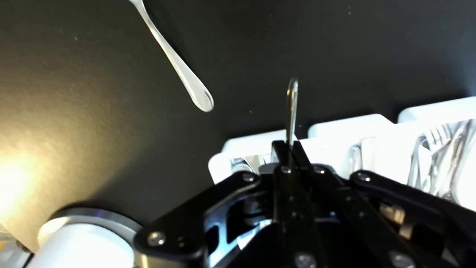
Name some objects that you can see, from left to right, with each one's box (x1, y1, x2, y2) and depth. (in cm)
- white cylindrical container: [28, 223, 134, 268]; 35.1 cm
- silver fork: [424, 124, 451, 192]; 28.8 cm

